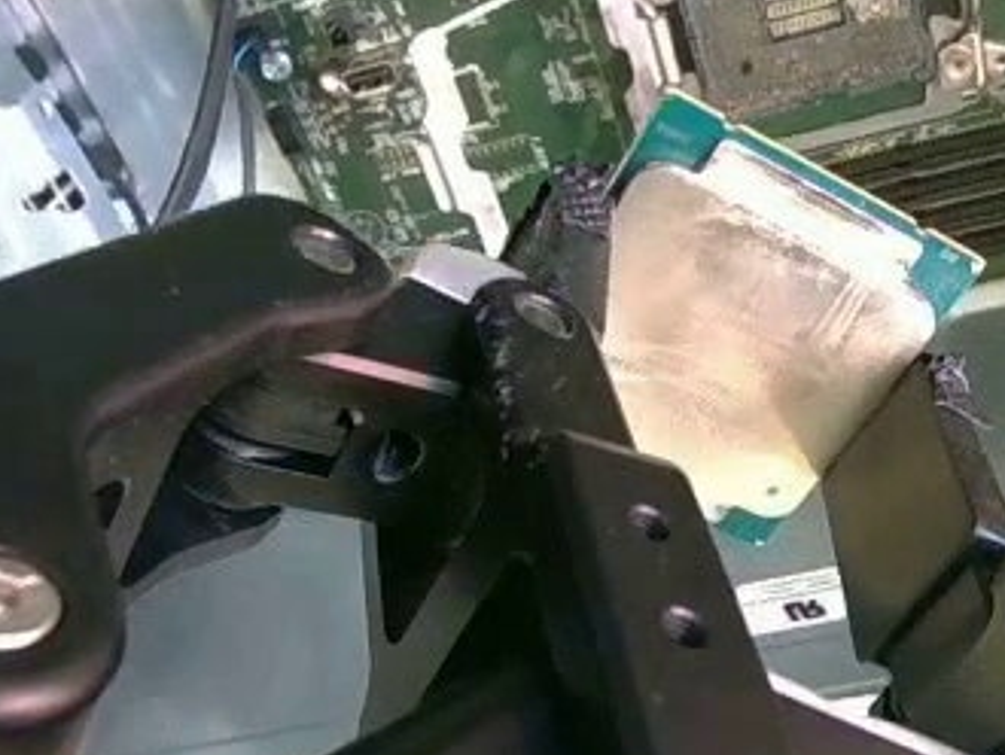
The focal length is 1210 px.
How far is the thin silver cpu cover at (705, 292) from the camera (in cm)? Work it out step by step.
Physical span: about 3.9 cm
Opposite edges: (612, 228), (873, 408)
Span in pixels = sqrt((873 - 612)^2 + (408 - 228)^2) = 317 px
Distance = focal length * physical span / span in pixels = 1210 * 3.9 / 317 = 14.9 cm
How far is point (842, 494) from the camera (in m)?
0.15
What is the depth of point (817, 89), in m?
0.31
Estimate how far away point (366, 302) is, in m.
0.10
